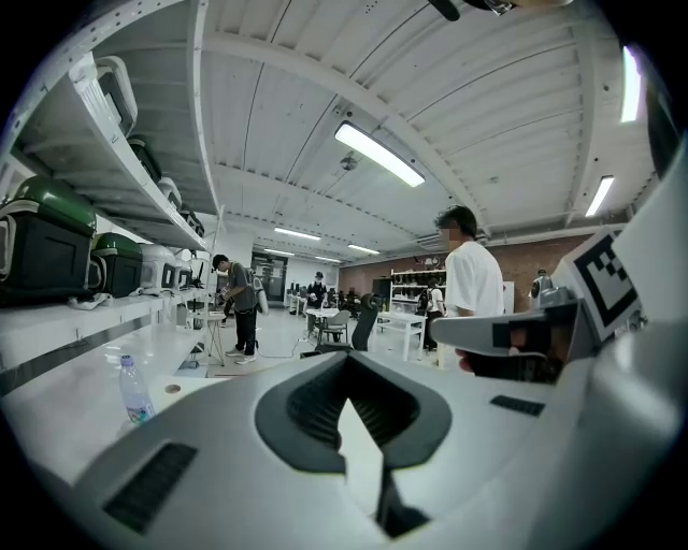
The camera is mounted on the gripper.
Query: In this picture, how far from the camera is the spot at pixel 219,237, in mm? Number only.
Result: 3636
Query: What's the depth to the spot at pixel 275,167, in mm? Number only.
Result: 2021
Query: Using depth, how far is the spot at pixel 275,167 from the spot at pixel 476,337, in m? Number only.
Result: 2.764
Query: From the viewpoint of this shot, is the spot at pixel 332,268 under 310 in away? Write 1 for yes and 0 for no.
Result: 1
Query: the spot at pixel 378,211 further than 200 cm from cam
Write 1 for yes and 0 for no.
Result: 1
